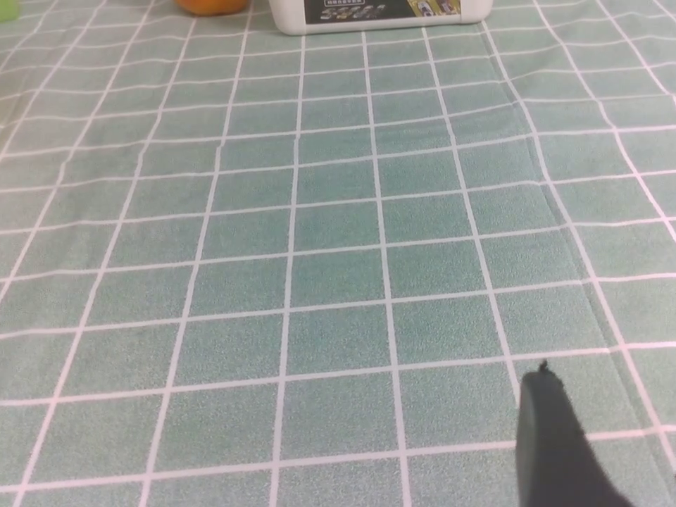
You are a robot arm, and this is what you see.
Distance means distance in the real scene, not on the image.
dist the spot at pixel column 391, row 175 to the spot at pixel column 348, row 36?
About 194 millimeters.
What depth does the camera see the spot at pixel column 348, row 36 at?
502 millimeters, roughly.
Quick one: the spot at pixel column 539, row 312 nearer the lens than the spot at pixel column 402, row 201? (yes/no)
Yes.
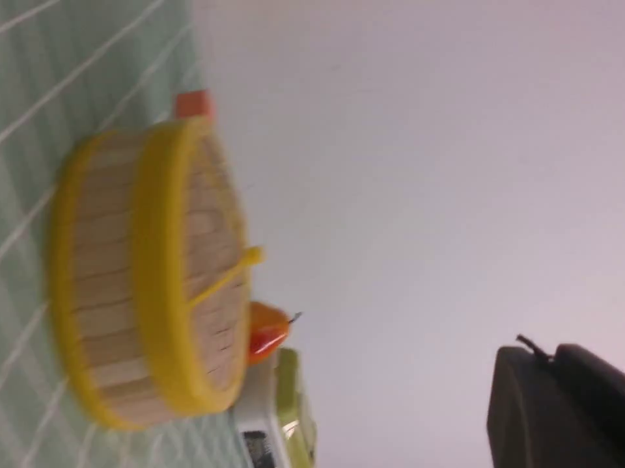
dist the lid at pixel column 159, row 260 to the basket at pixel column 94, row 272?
About 39 millimeters.
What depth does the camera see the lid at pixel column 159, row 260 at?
347 millimeters, roughly.
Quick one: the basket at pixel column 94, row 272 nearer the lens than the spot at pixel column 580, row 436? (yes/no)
No.
